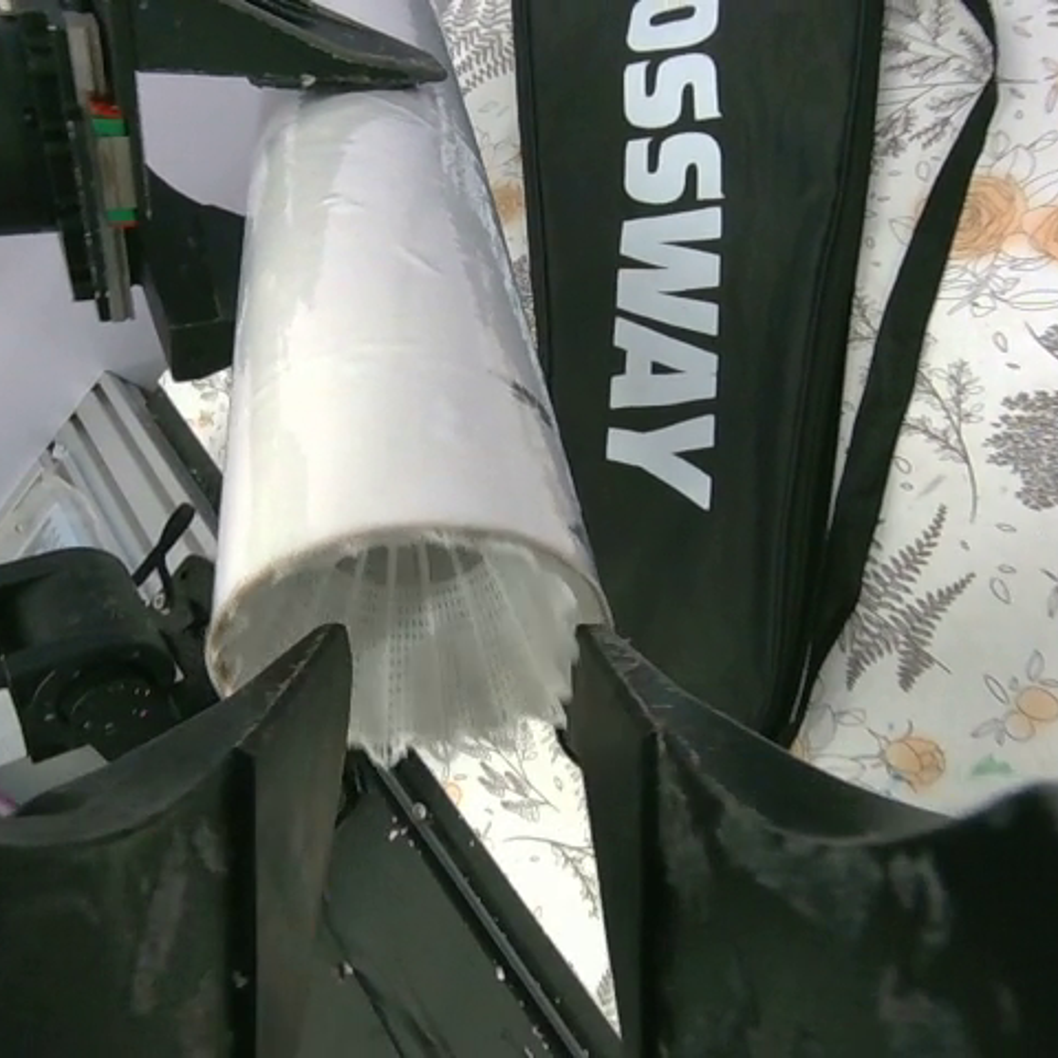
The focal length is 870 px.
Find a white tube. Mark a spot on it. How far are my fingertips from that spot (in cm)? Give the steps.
Where the fingertips would meet: at (454, 651), depth ≈ 14.9 cm
White tube: at (400, 505), depth ≈ 13.0 cm
Forward = object depth - fingertip depth = 13.0 - 14.9 = -1.9 cm
Right of the fingertips ≈ -0.8 cm
Down from the fingertips ≈ -2.4 cm
Distance = sqrt(forward^2 + right^2 + down^2) = sqrt((-1.9)^2 + (-0.8)^2 + (-2.4)^2) = 3.2 cm
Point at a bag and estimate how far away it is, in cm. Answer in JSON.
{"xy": [699, 131], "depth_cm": 42.0}
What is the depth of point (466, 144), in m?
0.225
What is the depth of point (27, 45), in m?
0.197
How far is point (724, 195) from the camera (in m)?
0.407
